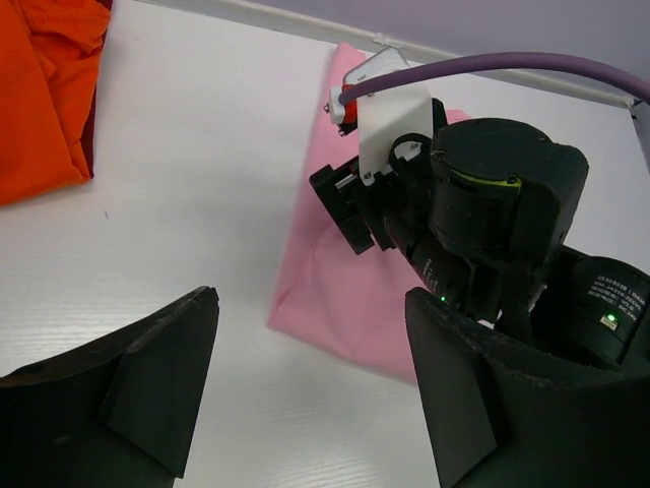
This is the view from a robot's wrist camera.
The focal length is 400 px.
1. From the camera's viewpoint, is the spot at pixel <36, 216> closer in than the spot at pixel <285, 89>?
Yes
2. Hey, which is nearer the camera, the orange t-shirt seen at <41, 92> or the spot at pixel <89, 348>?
The spot at pixel <89, 348>
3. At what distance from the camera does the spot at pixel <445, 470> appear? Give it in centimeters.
About 10.3 cm
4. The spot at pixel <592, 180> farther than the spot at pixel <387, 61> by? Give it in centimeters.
About 36.8 cm
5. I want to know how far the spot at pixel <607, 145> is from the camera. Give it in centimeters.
About 64.8 cm
